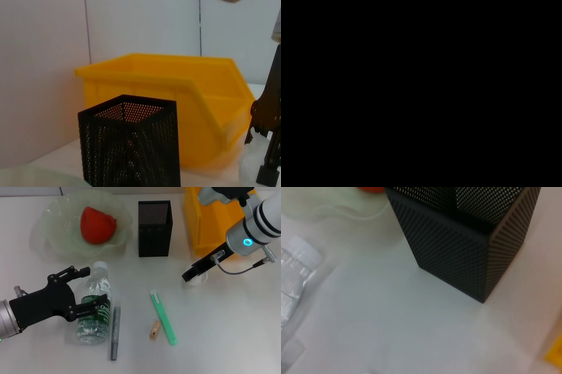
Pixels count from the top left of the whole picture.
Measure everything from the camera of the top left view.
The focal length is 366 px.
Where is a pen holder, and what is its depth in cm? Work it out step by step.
Location: (128, 154)
Edges: (81, 151), (178, 147)
Size in the image = √((178 - 81)² + (151 - 147)²) = 97 px
Real size ≈ 9.5 cm
Depth = focal length × real size / size in the image = 366 × 9.5 / 97 = 35.8 cm
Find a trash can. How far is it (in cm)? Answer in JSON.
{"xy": [166, 93], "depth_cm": 44.9}
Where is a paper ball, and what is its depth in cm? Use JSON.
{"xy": [251, 175], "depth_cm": 37.1}
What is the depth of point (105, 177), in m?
0.346
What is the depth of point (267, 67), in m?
0.868
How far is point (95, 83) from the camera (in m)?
0.503
